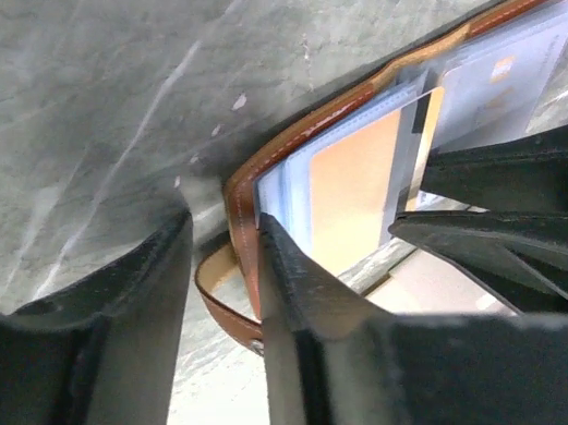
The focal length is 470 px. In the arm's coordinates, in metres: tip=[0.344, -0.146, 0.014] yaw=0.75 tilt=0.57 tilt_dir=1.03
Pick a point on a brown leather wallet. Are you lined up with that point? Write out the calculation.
Brown leather wallet: pixel (233, 258)
Where the gripper would land: (220, 220)
Offset right in the image ~ 0.006 m
Offset up in the image ~ -0.027 m
Image right, in the arm's axes = (cos(yaw), sin(yaw)) = (cos(0.75), sin(0.75)) = (0.732, 0.682)
Image up, in the arm's axes = (-sin(yaw), cos(yaw)) = (-0.682, 0.732)
Move = offset right * image right + offset up * image up = 0.006 * (0.732, 0.682) + (-0.027) * (-0.682, 0.732) = (0.023, -0.016) m
Goal = tip + move = (0.344, -0.146) + (0.023, -0.016) = (0.367, -0.162) m
Distance to move = sqrt(0.023**2 + (-0.016)**2) = 0.028 m
Lined up (within 0.02 m)? 0.028 >= 0.02, so no
